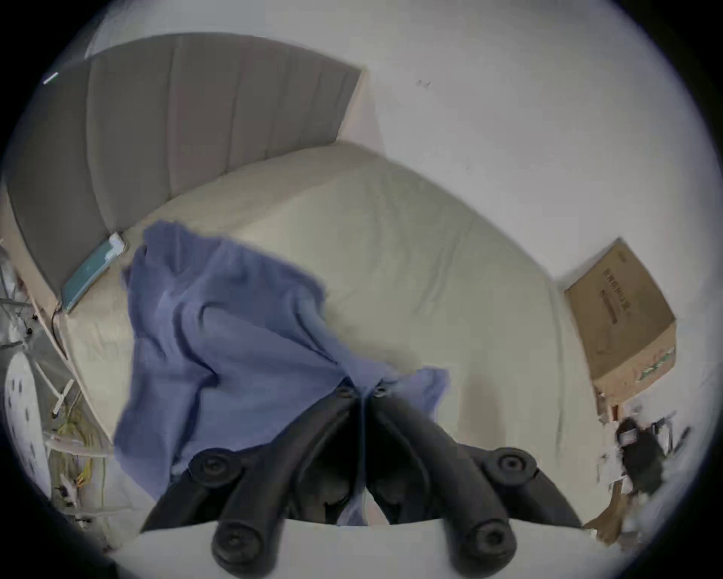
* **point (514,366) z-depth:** 35.6 cm
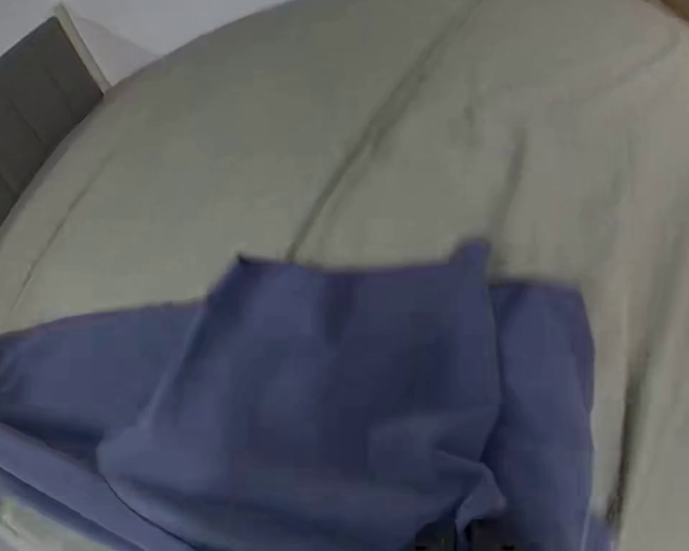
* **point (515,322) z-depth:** 18.4 cm
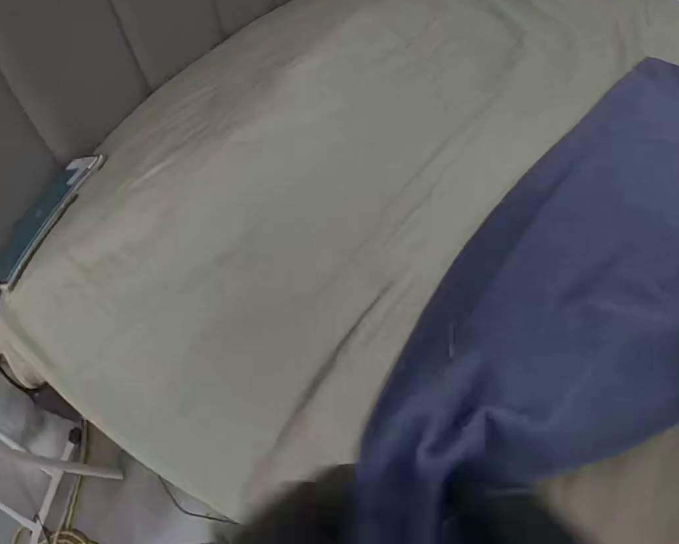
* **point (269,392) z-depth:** 16.0 cm
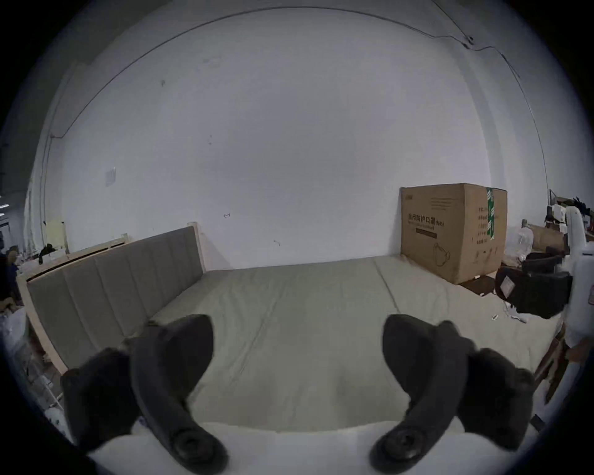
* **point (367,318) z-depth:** 55.7 cm
